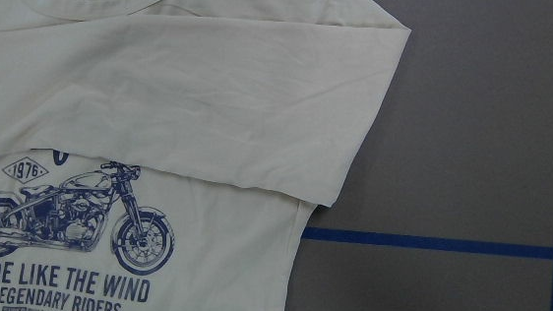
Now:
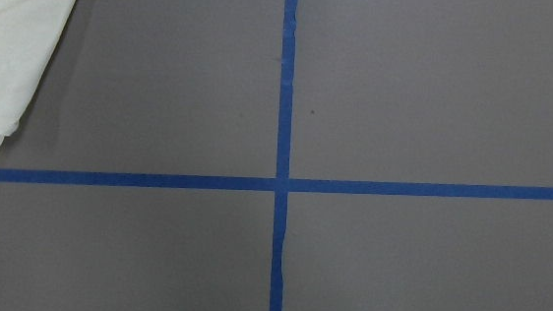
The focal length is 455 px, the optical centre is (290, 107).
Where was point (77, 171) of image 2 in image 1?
[376, 238]
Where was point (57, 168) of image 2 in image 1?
[359, 235]
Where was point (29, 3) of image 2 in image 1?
[345, 86]
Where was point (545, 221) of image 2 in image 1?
out of view
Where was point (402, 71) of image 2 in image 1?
out of view
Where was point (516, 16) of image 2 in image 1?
out of view
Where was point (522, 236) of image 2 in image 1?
out of view
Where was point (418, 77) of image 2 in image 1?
out of view
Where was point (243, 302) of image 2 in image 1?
out of view
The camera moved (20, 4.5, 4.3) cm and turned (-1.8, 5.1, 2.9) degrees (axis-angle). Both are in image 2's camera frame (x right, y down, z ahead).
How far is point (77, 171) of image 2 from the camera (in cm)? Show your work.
Match in image 1: (376, 238)
Lens distortion: small
Corrected for the turn = (376, 238) rotated by (1.8, -5.1, -2.9) degrees = (340, 218)
Shift in x = 340 - 77 = 263 px
Pixels from centre = 340 - 290 = 50 px
Depth = (focal length * move right - pixels from centre * move ahead) / shift = (455 * 20 - 50 * 4.3) / 263 = (9100 - 215) / 263 = 8885 / 263 = 33.8 cm
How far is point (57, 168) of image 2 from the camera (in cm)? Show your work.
Match in image 1: (359, 235)
Lens distortion: small
Corrected for the turn = (359, 235) rotated by (1.8, -5.1, -2.9) degrees = (324, 216)
Shift in x = 324 - 57 = 267 px
Pixels from centre = 324 - 290 = 34 px
Depth = (focal length * move right - pixels from centre * move ahead) / shift = (455 * 20 - 34 * 4.3) / 267 = (9100 - 146.2) / 267 = 8953.8 / 267 = 33.5 cm
